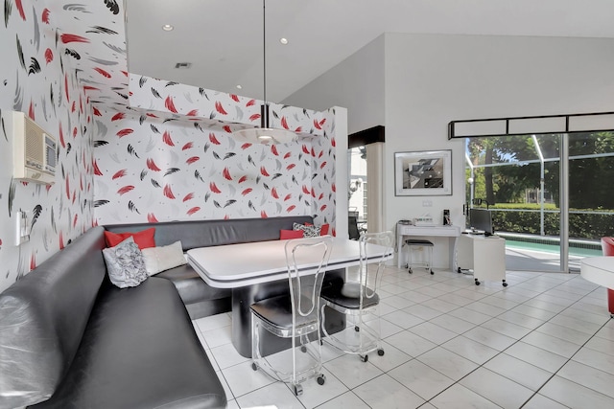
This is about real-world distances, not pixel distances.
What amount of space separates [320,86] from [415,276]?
4.49 m

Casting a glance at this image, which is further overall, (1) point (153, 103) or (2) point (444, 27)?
(2) point (444, 27)

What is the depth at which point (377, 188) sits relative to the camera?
5.06 metres

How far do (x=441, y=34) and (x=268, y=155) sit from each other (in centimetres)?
351

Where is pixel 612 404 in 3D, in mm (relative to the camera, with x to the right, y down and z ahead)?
(1832, 1202, 1700)

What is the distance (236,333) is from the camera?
7.59ft

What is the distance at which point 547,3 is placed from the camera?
3662 mm

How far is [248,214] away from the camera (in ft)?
14.5

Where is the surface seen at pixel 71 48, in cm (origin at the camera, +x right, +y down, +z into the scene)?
(-172, -114, 207)

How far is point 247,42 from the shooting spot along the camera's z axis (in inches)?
190

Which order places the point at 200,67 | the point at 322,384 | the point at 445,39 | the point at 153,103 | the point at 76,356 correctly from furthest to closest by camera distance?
the point at 200,67, the point at 445,39, the point at 153,103, the point at 322,384, the point at 76,356

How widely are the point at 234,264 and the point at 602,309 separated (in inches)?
157

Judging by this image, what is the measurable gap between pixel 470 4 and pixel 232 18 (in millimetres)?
3292

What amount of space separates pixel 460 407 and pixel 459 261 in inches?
132

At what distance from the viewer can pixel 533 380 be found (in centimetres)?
192

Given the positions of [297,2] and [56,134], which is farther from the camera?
[297,2]

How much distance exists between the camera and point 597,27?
13.0ft

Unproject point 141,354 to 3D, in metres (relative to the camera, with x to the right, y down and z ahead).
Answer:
(-0.77, 0.70, 1.32)

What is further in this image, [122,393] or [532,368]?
[532,368]

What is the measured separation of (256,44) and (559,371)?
562 centimetres

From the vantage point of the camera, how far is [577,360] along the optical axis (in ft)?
7.06

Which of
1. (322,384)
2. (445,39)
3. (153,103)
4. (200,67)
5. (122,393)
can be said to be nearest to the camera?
(122,393)

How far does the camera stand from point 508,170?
16.0 ft
